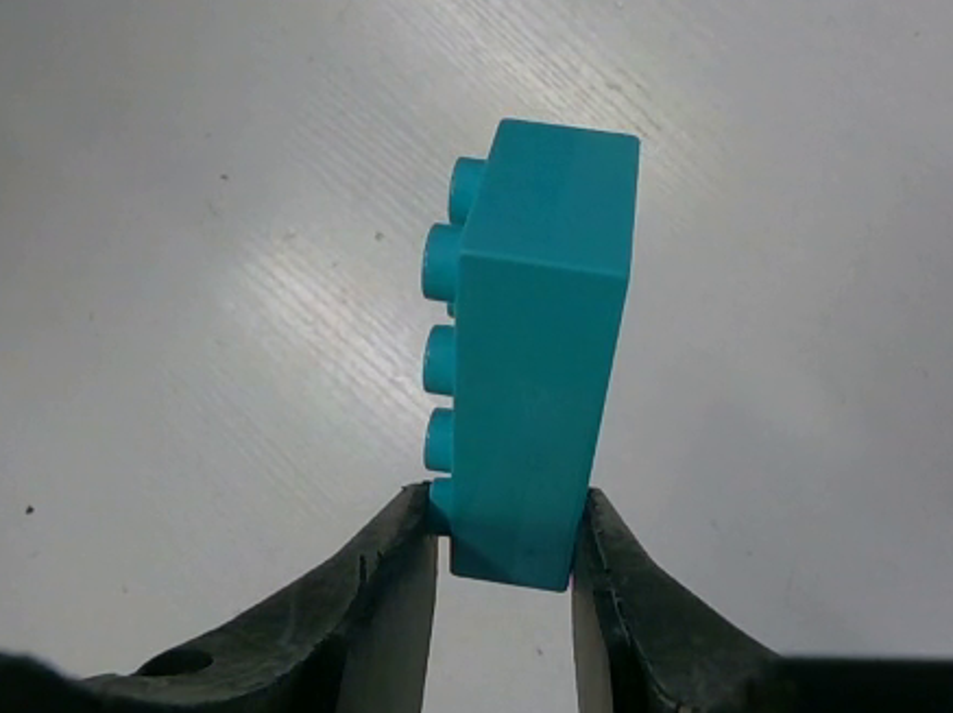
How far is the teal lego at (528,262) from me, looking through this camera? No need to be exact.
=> The range from the camera to the teal lego at (528,262) is 0.09 meters.
